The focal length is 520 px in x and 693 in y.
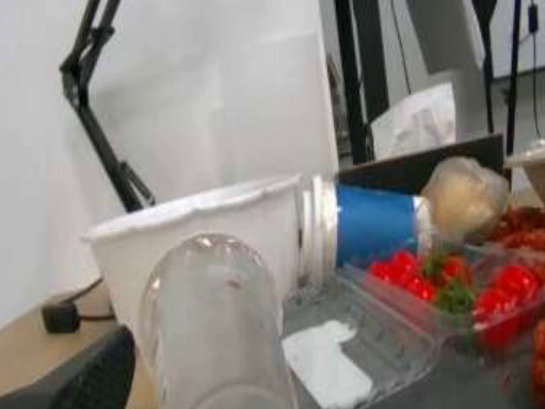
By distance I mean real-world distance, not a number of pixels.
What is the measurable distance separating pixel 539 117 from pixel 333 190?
2810 millimetres

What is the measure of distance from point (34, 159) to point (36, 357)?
1.242ft

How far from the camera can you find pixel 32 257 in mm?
890

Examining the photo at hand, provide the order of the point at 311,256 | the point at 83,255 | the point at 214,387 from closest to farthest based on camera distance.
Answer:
the point at 214,387 < the point at 311,256 < the point at 83,255

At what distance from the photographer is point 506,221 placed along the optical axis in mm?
515

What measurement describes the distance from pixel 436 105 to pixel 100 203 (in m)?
0.544

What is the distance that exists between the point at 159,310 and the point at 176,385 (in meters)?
0.067

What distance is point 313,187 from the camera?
506 millimetres

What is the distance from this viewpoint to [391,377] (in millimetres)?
286

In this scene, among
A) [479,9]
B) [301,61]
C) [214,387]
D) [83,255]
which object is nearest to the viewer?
[214,387]

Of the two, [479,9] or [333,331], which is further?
[479,9]

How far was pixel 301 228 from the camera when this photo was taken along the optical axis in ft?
1.707

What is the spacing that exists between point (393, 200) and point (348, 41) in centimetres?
96.3

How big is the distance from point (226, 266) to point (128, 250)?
0.663ft

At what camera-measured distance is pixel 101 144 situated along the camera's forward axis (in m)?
0.756

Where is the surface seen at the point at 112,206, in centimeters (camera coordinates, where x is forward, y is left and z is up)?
(87.4, 25.9, -0.4)

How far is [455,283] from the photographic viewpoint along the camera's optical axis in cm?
36.4

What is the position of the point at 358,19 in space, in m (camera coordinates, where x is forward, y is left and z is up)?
(0.945, -0.157, 0.244)

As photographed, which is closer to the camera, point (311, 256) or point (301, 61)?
point (311, 256)

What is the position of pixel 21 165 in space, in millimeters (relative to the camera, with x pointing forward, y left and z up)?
(877, 405, 45)

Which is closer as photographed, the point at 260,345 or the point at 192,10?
the point at 260,345

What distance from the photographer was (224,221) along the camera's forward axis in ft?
1.470

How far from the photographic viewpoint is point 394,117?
0.773 meters
